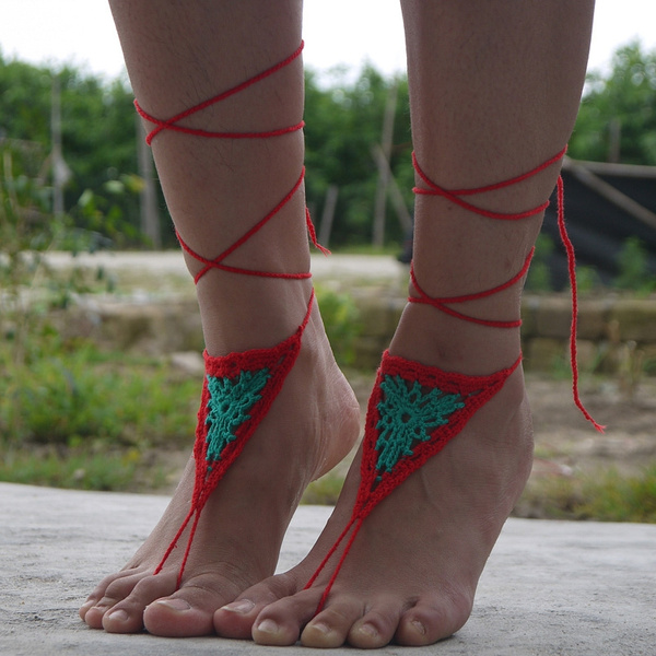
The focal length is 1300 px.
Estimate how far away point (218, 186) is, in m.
0.784
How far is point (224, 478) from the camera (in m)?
0.802
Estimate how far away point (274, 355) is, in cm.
81.7
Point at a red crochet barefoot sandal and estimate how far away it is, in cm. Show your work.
Position in the image: (235, 372)
Edges: (178, 586), (253, 79)
Span in pixels = sqrt((253 - 178)^2 + (586 - 79)^2) = 513 px
Real span: about 32.0 cm
Distance = focal length * real span / span in pixels = 1300 * 32.0 / 513 = 81.1 cm
